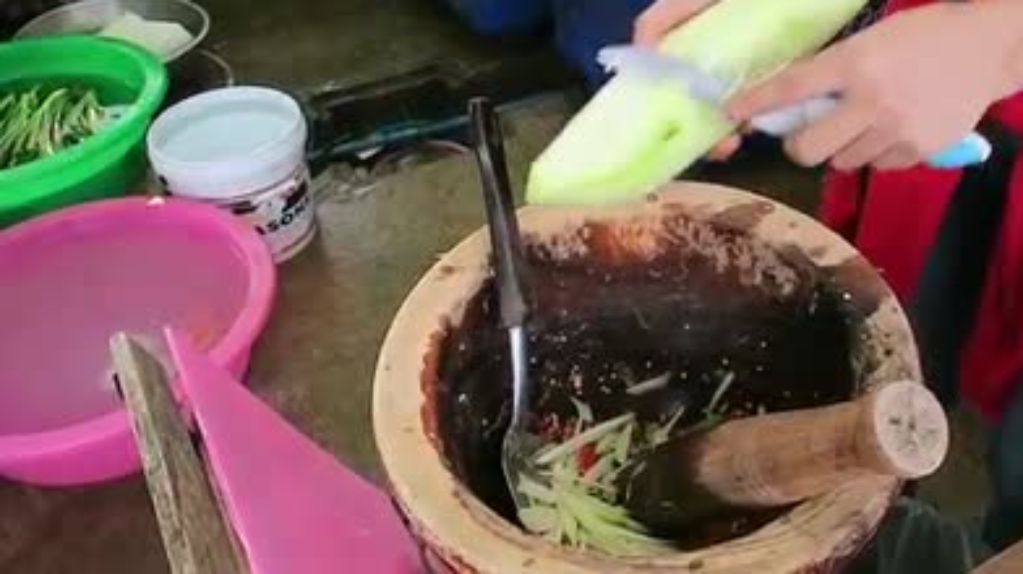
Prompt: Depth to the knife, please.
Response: 1.20 m.

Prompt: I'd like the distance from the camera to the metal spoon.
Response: 1.25 m.

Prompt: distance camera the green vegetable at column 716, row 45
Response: 1.22 m.

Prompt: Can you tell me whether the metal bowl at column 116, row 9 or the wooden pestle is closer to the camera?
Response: The wooden pestle.

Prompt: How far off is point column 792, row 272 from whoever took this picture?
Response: 1.27 m.

